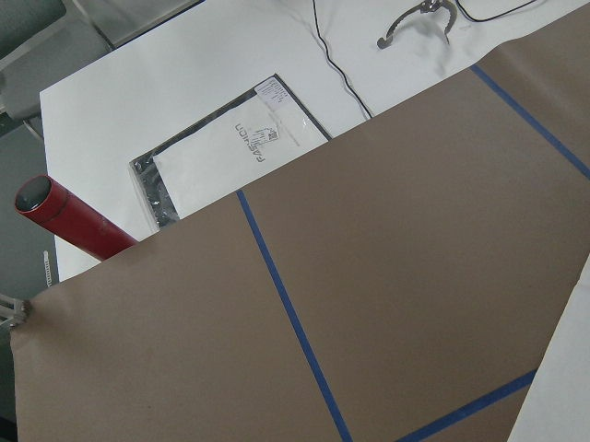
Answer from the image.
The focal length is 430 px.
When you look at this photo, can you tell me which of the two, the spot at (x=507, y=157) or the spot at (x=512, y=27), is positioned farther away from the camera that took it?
spot at (x=512, y=27)

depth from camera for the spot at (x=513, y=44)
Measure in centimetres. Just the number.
63.8

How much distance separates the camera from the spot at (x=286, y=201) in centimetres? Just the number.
61.9

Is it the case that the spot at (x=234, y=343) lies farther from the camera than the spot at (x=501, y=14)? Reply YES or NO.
NO

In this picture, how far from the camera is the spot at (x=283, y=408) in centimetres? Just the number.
49.0

